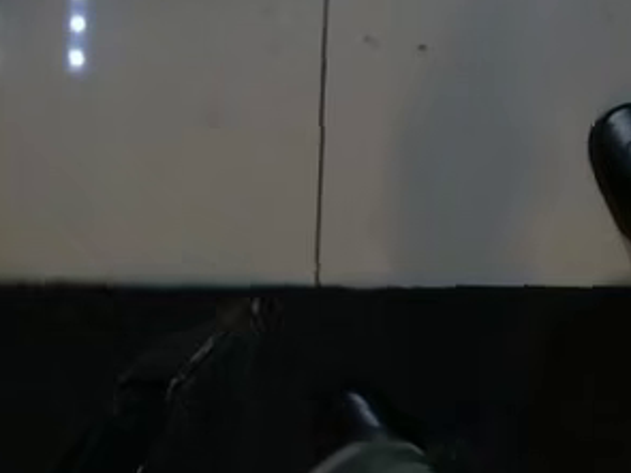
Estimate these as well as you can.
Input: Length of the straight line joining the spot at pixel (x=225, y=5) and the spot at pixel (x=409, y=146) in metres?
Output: The distance is about 0.160 m.
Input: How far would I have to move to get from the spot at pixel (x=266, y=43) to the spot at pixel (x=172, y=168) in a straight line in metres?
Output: Close to 0.108 m.
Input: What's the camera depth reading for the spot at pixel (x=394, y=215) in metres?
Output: Around 0.619 m.
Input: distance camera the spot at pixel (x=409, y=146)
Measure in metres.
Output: Roughly 0.617 m from the viewpoint.
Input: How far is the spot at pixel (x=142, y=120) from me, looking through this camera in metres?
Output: The depth is 0.611 m.
